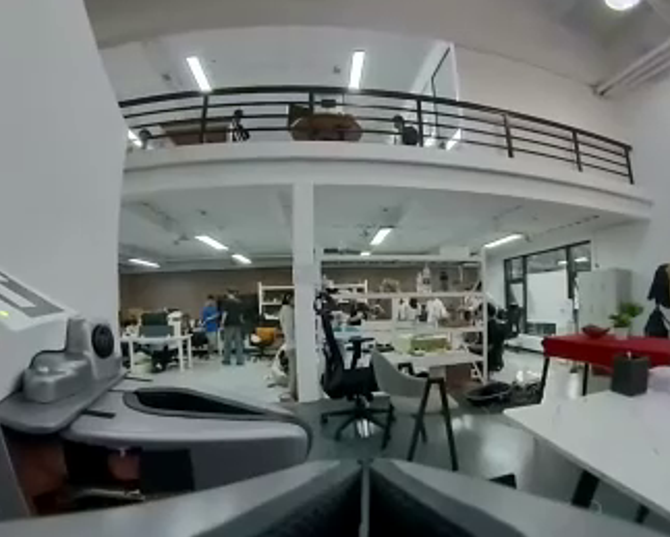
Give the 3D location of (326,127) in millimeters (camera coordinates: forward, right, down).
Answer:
(3806, -118, -1762)

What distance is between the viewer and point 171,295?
6771 millimetres

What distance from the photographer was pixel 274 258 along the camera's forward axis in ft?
23.013

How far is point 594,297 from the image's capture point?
14.084ft

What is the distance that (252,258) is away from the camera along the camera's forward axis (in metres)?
6.981

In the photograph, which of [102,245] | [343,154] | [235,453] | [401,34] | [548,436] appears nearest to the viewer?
[235,453]

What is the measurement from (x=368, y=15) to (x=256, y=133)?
2.306m

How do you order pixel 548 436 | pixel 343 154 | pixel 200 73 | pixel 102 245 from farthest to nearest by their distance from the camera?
pixel 200 73 → pixel 343 154 → pixel 102 245 → pixel 548 436

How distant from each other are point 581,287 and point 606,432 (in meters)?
5.587

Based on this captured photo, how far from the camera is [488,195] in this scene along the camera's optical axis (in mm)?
3621

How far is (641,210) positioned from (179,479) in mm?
6074

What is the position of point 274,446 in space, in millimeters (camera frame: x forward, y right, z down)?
(126, -28, 79)

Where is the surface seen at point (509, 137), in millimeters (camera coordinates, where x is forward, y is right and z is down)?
(3799, 2325, -1840)

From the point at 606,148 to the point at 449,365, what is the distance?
14.261ft

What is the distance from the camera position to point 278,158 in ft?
10.981

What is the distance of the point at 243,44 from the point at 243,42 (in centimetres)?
5.1

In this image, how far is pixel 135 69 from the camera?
5.044 metres

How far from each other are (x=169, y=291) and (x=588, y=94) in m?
9.160

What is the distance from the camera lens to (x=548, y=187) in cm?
353.6

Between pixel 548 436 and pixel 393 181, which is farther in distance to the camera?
pixel 393 181

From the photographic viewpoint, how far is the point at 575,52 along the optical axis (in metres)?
3.695

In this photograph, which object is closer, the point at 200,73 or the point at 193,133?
the point at 193,133

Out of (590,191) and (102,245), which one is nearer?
(102,245)
